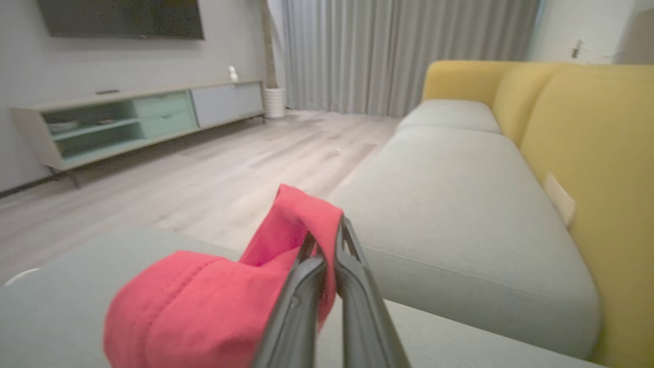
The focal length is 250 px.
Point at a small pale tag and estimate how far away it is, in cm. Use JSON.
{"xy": [564, 203], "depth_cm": 63.5}
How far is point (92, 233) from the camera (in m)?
1.12
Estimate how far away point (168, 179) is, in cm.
162.7
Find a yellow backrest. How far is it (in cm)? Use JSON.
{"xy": [589, 134], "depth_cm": 60.6}
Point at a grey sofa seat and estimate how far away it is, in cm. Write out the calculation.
Position in the image: (457, 114)
Edges: (409, 113), (493, 117)
Span in the image = √((493 - 409)² + (117 - 113)²) = 84 px
Physical span ≈ 53.3 cm
Distance from the camera = focal length × physical span / span in the image = 250 × 53.3 / 84 = 158.6 cm
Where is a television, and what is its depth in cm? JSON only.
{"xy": [78, 18], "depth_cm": 149.7}
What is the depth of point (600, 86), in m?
0.63
